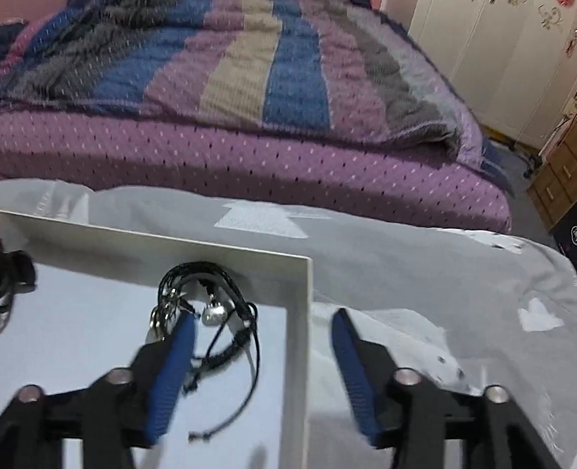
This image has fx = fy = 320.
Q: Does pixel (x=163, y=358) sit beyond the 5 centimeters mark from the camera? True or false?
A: True.
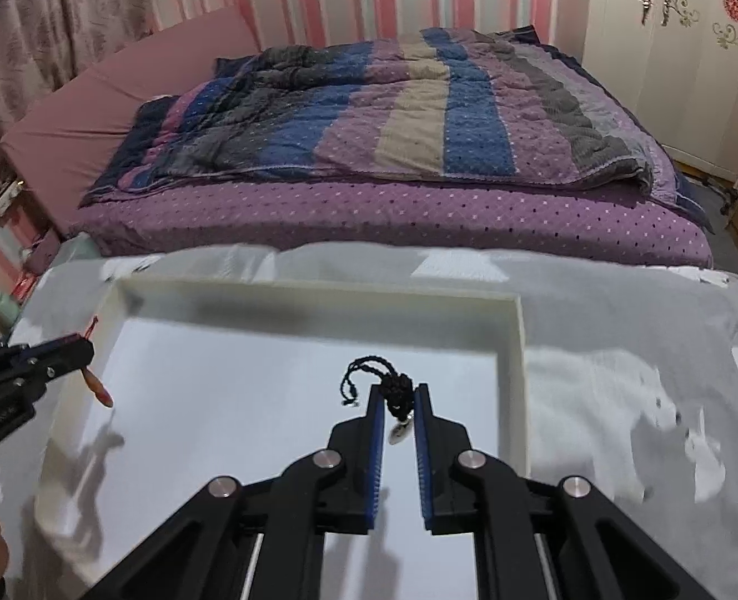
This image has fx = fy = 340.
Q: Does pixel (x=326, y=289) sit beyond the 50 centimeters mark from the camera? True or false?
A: False.
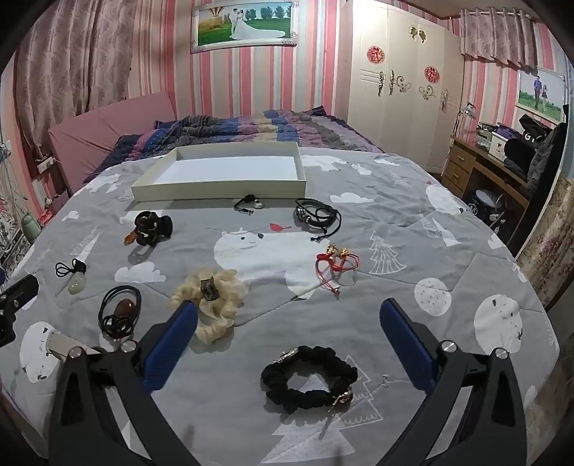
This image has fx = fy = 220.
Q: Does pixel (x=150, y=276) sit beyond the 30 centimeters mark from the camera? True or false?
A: False.
